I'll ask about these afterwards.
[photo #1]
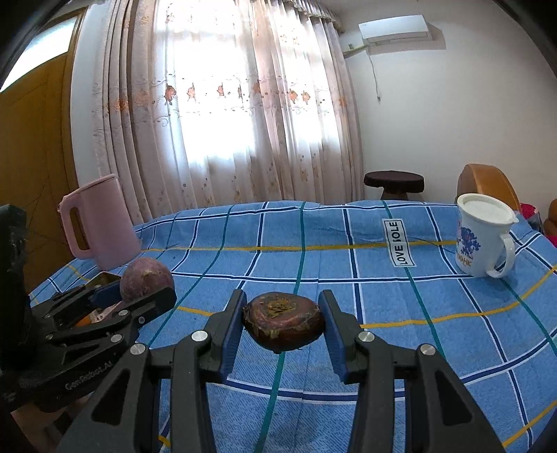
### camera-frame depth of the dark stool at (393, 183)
around 165.5 cm

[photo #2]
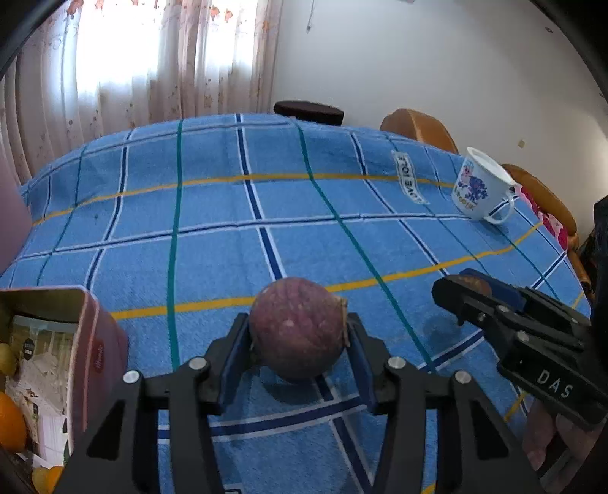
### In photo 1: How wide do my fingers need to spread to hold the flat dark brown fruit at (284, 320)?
around 3.7 cm

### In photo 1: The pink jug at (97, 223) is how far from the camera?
around 35.9 cm

